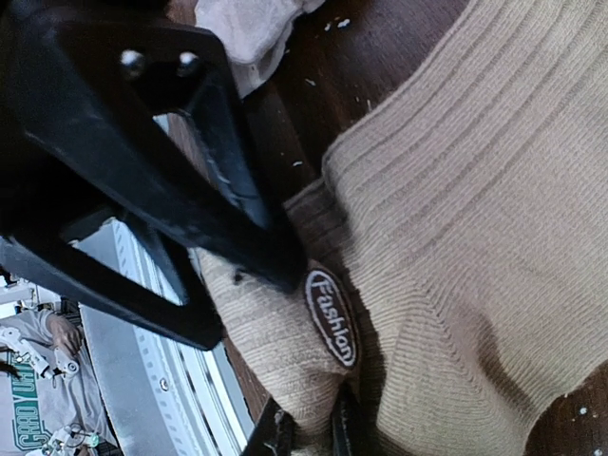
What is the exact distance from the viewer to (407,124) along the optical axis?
0.262 feet

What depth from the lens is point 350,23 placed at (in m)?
0.090

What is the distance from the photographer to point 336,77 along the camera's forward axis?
95mm

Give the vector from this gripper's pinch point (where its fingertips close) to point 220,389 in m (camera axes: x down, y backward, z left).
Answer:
(0.032, -0.060, 0.048)

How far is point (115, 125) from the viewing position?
0.151ft

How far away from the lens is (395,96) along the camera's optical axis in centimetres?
8.2

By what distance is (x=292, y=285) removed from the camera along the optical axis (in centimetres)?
7.7

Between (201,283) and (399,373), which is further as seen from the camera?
(201,283)

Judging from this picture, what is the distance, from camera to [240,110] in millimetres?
85

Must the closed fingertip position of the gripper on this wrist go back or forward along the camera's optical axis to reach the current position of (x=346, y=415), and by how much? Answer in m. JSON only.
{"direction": "back", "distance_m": 0.021}

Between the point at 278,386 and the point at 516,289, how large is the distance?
6.1 cm

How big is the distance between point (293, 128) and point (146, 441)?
36.3 cm

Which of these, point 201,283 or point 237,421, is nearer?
point 201,283

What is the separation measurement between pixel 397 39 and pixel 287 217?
6.1cm

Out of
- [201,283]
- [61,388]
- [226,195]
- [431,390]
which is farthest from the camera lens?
[61,388]

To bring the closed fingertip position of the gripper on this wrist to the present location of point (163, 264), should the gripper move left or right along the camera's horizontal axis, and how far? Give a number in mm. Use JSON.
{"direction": "left", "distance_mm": 52}

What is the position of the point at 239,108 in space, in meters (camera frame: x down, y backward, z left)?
(-0.033, -0.085, 0.019)

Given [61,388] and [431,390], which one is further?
[61,388]

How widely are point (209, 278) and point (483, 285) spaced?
7.1cm

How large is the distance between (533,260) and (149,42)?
0.329 feet

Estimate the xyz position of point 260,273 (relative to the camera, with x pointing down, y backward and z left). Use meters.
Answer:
(0.011, -0.071, 0.011)

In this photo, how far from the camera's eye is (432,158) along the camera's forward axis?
7.5 centimetres

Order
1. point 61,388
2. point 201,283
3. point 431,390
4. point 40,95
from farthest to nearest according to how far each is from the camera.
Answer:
point 61,388 → point 201,283 → point 431,390 → point 40,95

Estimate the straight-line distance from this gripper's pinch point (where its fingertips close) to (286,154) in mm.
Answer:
83

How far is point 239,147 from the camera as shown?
0.269 ft

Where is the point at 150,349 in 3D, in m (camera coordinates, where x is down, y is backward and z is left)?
(0.093, -0.212, 0.119)
